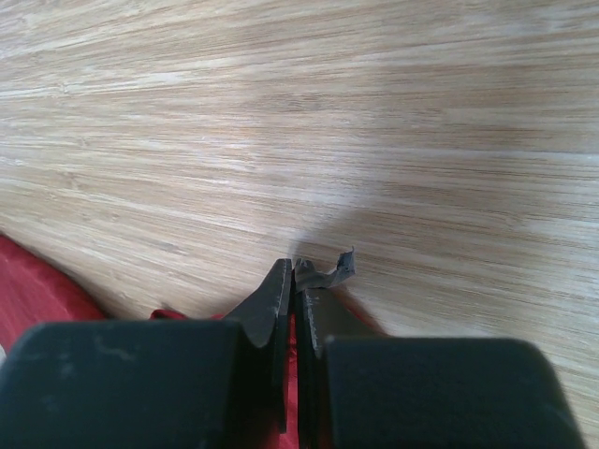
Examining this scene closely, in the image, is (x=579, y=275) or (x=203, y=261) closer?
(x=579, y=275)

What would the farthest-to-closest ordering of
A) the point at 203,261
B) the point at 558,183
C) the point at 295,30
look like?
the point at 203,261 > the point at 295,30 > the point at 558,183

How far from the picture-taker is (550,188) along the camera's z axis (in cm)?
9.5

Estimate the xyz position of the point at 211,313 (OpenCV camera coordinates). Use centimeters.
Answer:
(-4.9, 4.9, 20.0)

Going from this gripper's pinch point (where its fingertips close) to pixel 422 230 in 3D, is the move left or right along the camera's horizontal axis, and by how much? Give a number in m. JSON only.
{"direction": "right", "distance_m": 0.042}

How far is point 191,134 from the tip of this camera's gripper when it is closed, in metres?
0.07

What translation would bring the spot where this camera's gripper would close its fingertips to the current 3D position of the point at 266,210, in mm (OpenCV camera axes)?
(-11, -24, 1)

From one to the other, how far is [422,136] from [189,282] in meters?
0.15

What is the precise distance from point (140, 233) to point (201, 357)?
0.632 feet

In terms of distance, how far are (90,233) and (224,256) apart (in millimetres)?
121

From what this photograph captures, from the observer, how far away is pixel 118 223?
0.709 feet

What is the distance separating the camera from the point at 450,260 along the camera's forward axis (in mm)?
116

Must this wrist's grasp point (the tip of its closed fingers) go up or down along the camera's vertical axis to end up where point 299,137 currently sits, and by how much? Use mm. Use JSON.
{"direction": "up", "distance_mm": 49}

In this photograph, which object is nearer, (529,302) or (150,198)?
(529,302)

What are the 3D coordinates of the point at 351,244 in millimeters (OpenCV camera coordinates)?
(18, 8, 134)

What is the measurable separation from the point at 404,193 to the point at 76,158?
0.19 metres

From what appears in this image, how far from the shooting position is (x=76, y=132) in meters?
0.20

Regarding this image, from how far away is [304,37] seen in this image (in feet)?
0.38

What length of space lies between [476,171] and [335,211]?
1.92 inches

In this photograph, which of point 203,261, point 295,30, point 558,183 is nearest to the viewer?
point 558,183

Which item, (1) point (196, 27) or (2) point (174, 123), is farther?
(2) point (174, 123)

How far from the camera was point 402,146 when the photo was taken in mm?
111

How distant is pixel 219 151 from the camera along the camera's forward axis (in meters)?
0.15

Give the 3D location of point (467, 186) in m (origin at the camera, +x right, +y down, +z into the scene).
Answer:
(0.048, -0.011, 0.105)

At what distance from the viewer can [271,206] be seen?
0.484ft

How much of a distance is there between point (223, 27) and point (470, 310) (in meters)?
0.13

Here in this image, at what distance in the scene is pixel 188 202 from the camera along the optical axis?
17.4cm
